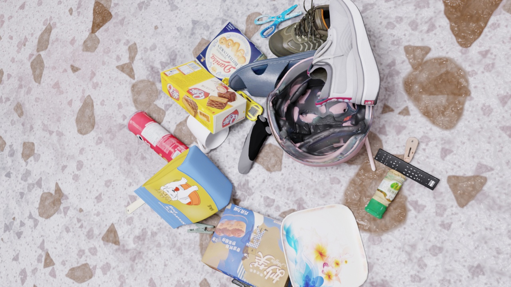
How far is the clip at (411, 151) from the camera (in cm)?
82.0
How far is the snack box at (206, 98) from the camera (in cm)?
95.8
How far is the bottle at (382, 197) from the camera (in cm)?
81.3
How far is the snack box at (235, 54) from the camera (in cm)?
100.3
